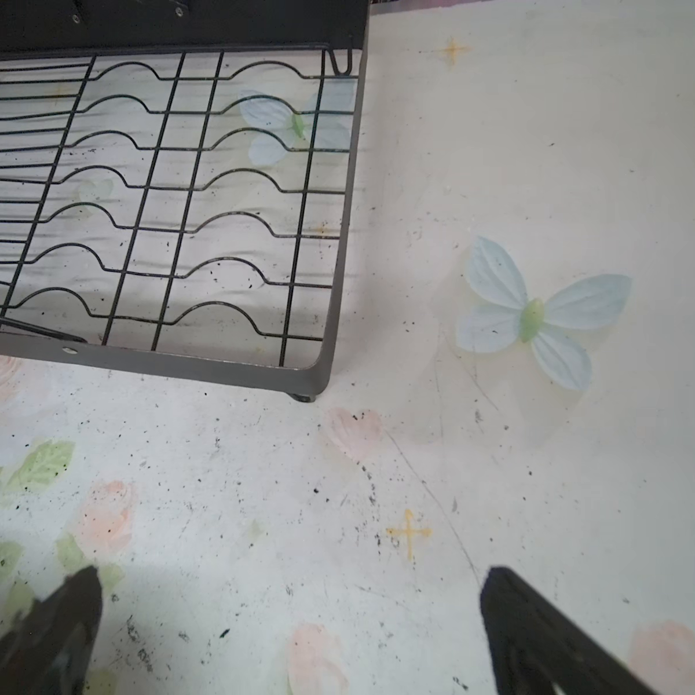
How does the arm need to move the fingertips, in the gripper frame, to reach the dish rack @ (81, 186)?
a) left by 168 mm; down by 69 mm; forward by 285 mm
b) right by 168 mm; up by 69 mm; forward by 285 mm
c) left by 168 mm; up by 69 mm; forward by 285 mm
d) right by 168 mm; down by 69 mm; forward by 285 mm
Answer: c
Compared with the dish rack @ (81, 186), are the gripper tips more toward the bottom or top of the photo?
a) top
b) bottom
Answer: b
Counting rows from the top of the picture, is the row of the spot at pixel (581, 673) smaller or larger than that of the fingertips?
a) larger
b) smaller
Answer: a
